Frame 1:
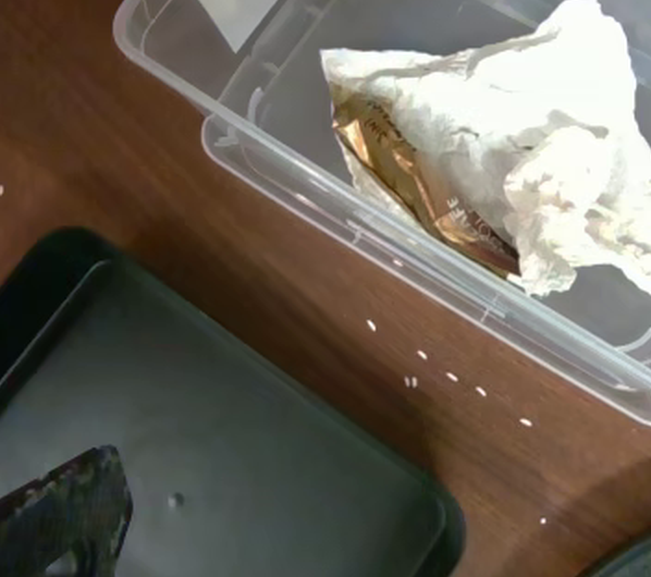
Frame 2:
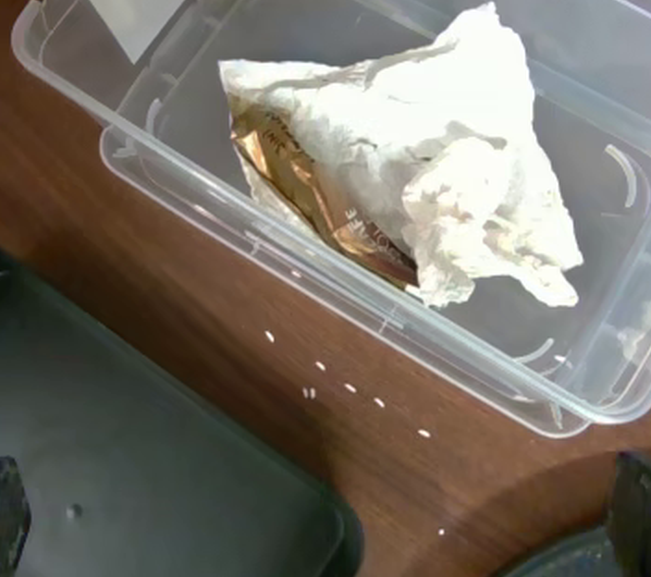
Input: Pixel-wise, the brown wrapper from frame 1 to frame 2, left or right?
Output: left
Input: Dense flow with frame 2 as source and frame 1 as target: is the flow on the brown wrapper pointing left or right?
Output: right
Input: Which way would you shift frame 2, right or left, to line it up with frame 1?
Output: right
